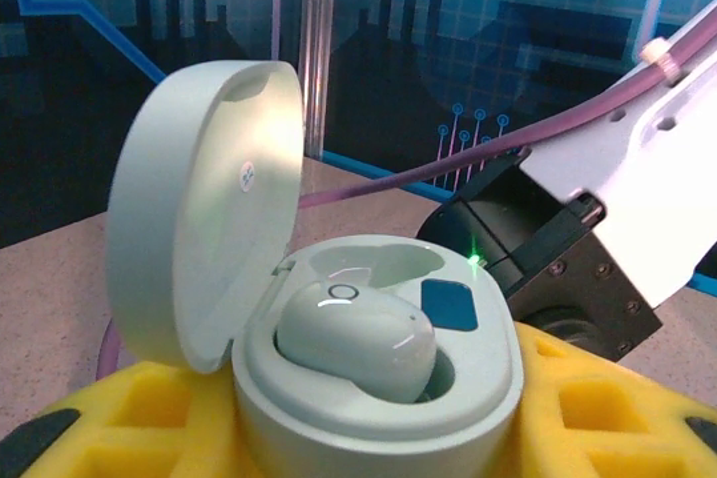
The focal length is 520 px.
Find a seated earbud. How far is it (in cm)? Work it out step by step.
Position in the image: (358, 334)
Opposite edges: (286, 305), (433, 366)
Size in pixels = √((433 − 286)² + (366 − 305)²) = 159 px
True size ≈ 2.0 cm
Distance = focal length × true size / size in pixels = 520 × 2.0 / 159 = 6.5 cm
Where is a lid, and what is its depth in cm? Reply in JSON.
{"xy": [209, 165], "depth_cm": 6.9}
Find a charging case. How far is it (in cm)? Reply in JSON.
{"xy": [204, 278], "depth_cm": 6.5}
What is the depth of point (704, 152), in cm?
16.7
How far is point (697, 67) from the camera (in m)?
0.177
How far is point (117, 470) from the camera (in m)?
0.055
